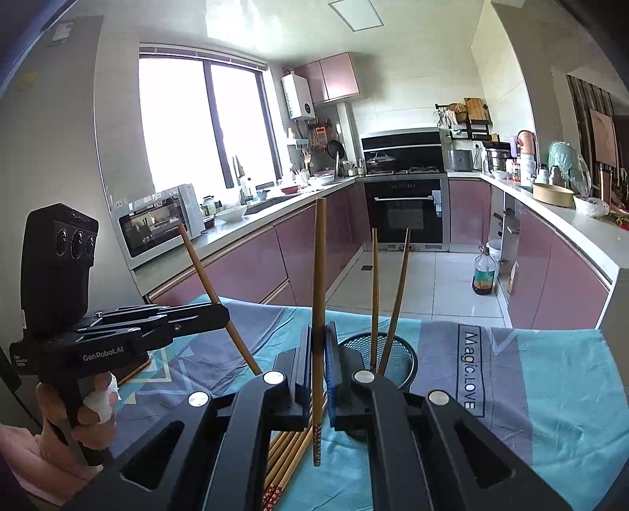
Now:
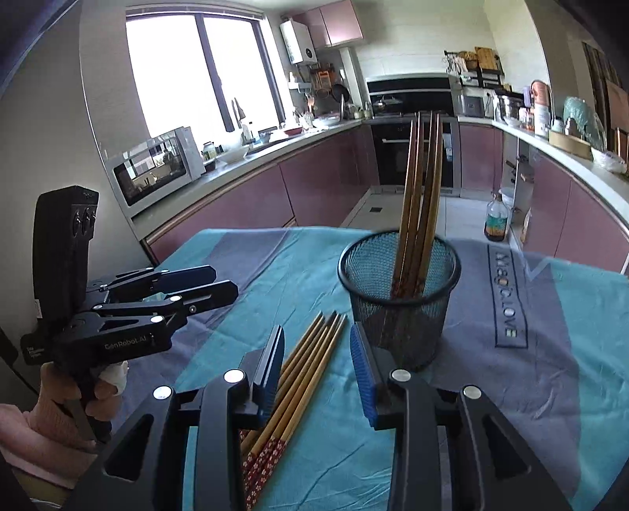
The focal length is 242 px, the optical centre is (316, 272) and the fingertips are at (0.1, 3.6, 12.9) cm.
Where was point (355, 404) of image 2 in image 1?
[336, 462]
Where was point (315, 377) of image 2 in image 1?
[304, 444]
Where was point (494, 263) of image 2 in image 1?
[463, 342]
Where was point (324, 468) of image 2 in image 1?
[312, 507]
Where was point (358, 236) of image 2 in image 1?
[346, 323]
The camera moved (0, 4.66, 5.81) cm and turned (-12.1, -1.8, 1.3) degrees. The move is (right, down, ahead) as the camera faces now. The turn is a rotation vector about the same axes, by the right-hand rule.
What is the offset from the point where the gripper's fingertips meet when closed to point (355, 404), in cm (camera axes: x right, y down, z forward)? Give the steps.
In image 1: (336, 462)
Lens distortion: too large to triangulate
Depth ≈ 17.8 cm
Right of the camera ≈ 3.2 cm
Down from the camera ≈ 11.0 cm
Offset = (right, down, depth) - fingertips = (3.2, 11.0, 17.8) - (0.1, 3.6, 12.9) = (3.1, 7.4, 4.9) cm
Between the fingers? no
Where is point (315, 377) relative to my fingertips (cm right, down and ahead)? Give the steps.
In image 1: (304, 444)
Lens distortion: too large to triangulate
Depth ≈ 20.4 cm
Right of the camera ≈ -0.1 cm
Down from the camera ≈ 9.6 cm
Offset = (right, down, depth) - fingertips = (-0.1, 9.6, 20.4) - (0.1, 3.6, 12.9) = (-0.2, 6.0, 7.5) cm
Between the fingers? no
